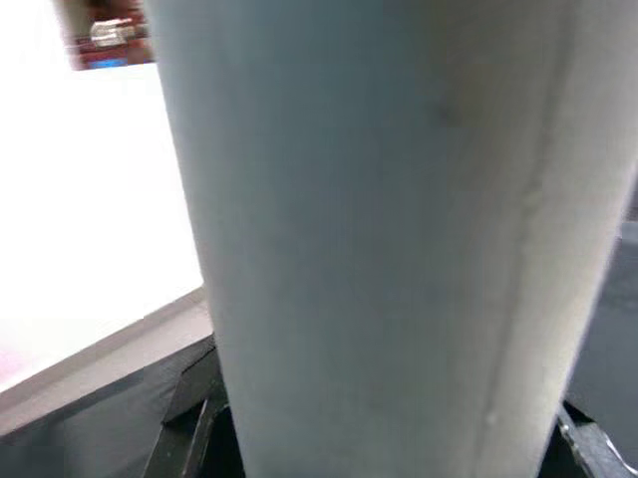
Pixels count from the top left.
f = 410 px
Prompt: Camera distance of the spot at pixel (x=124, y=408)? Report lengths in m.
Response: 0.281m

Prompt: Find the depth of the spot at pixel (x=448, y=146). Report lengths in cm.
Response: 4.1cm

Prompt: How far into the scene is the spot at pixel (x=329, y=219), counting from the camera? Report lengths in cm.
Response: 4.5cm

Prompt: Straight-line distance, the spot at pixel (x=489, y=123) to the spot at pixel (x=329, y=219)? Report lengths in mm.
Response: 19mm

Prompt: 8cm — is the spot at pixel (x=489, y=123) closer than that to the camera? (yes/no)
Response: yes

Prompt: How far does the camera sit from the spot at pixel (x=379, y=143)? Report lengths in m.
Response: 0.041m

